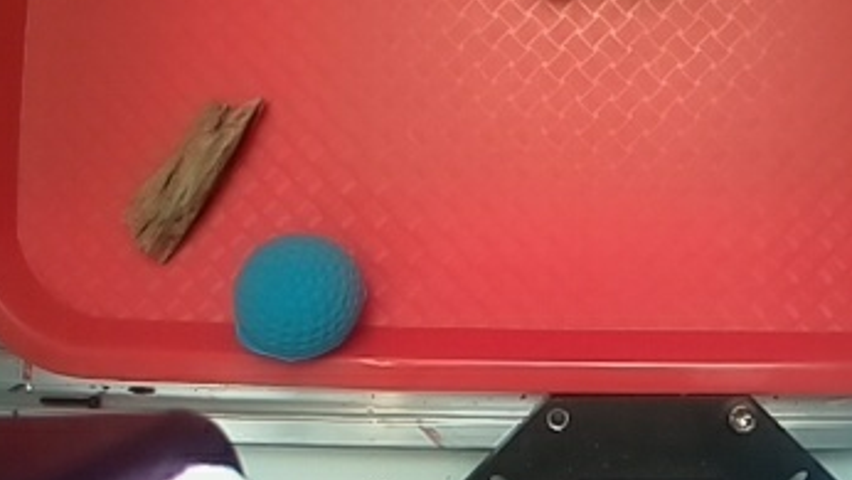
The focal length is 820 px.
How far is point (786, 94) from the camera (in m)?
0.284
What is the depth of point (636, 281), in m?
0.283
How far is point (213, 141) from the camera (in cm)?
27.6
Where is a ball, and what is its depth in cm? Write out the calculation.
Location: (296, 299)
Edge pixels: (232, 299), (365, 299)
Apparent span = 365 - 232 = 133 px
Actual span ≈ 4.2 cm
Depth = focal length × actual span / apparent span = 820 × 4.2 / 133 = 25.9 cm
